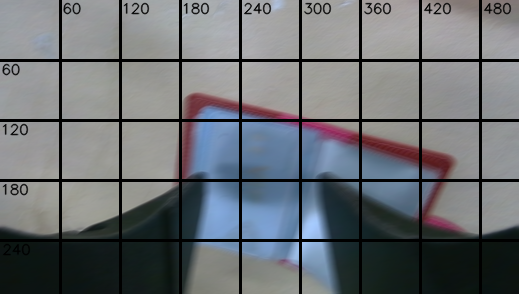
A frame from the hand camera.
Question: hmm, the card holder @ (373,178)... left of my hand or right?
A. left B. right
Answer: B. right

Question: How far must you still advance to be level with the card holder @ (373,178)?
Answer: 0.2 in

